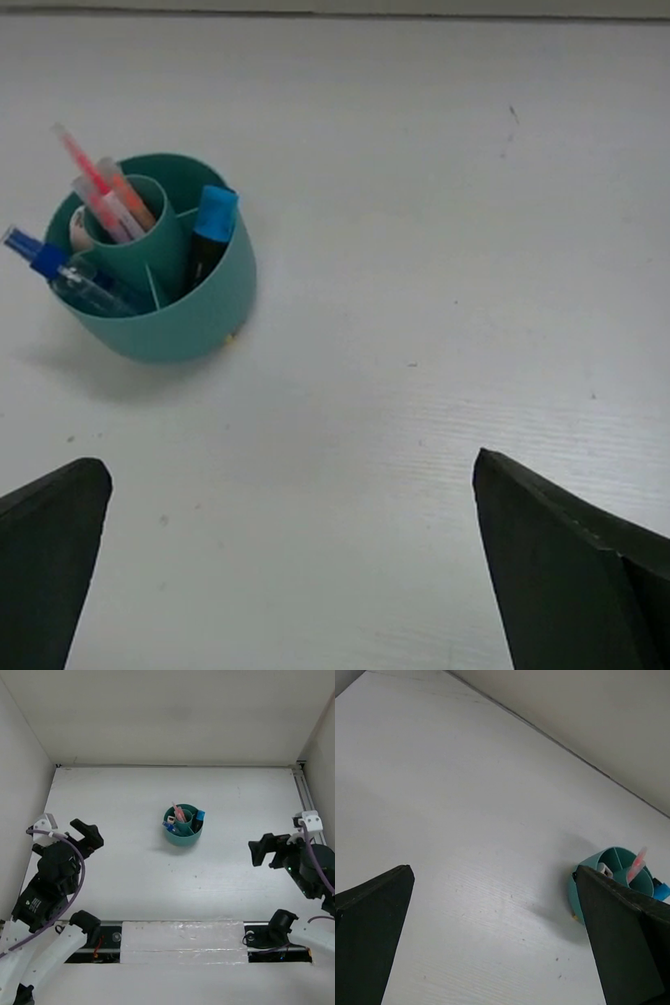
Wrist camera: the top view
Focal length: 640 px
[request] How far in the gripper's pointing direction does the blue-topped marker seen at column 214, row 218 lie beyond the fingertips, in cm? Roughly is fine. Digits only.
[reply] 29
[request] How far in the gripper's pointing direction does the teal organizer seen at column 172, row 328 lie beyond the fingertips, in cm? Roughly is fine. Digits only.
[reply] 24
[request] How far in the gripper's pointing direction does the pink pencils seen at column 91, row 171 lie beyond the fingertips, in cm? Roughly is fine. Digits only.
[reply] 32
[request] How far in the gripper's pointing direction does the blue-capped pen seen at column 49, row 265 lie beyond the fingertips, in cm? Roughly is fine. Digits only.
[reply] 27
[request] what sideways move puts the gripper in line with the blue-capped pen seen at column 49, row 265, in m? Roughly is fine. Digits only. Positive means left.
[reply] +0.18
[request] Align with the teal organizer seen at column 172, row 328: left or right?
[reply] left
